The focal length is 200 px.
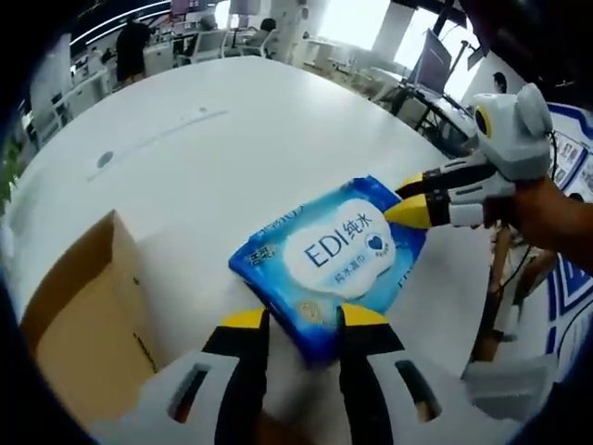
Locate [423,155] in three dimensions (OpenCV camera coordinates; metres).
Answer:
(0.285, -0.155, 0.384)

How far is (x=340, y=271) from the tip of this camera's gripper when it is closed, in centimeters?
3.7

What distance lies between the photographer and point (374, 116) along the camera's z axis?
0.438 m

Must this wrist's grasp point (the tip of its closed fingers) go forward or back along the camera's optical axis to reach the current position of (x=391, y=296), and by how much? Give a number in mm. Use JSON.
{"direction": "forward", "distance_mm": 20}

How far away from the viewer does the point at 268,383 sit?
113mm

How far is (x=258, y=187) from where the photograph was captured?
218mm

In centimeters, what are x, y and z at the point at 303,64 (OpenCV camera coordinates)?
(-1.3, -346.8, 333.3)

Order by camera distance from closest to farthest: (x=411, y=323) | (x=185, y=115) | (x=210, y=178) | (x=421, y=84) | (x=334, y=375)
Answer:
(x=334, y=375) < (x=411, y=323) < (x=210, y=178) < (x=185, y=115) < (x=421, y=84)

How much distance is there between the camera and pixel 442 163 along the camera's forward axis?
1.303 feet

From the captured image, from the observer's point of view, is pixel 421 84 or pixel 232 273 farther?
pixel 421 84

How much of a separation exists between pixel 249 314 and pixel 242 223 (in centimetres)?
11.0

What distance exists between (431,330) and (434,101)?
25.25 inches

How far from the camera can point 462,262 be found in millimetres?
226

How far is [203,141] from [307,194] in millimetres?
178

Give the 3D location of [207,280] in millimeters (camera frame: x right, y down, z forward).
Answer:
(-84, 52, 149)

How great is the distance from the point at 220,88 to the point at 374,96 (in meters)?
2.037

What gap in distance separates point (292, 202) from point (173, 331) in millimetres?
178

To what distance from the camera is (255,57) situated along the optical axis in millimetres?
663

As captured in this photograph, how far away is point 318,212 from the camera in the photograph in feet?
0.558

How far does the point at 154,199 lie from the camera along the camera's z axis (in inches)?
6.97

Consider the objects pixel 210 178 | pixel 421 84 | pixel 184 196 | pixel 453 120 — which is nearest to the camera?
pixel 184 196

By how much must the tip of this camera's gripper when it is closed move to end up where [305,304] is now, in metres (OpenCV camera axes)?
(0.003, 0.006, -0.001)

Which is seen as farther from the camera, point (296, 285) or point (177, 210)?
point (177, 210)

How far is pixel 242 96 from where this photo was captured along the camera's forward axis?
0.354 m

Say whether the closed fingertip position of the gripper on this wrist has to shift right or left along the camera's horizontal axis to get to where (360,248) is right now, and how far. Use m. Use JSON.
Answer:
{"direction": "right", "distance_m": 0.050}

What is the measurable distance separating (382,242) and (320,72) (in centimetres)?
449.7

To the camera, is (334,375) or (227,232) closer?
(334,375)
